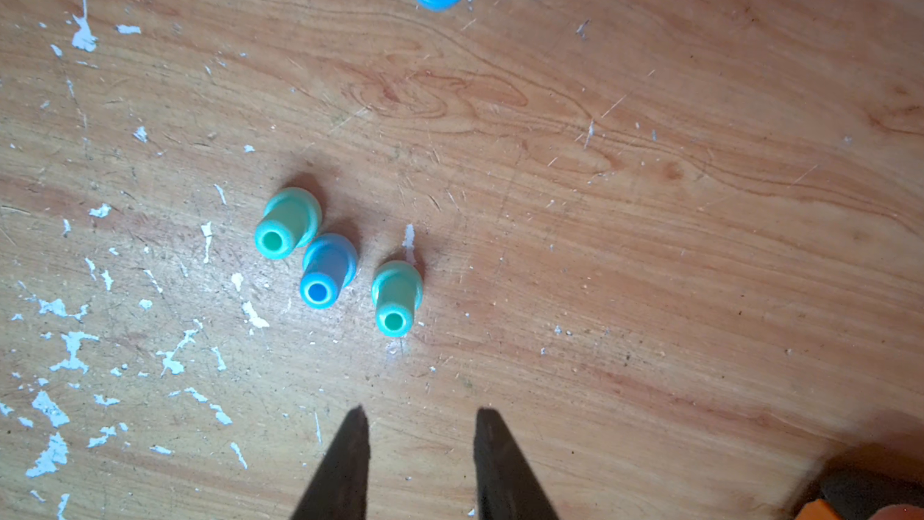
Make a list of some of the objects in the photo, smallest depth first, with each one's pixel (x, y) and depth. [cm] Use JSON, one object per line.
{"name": "blue plastic peg", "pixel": [292, 219], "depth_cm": 17.7}
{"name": "blue plastic peg", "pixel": [330, 261], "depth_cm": 18.5}
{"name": "blue plastic peg", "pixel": [397, 290], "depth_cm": 18.9}

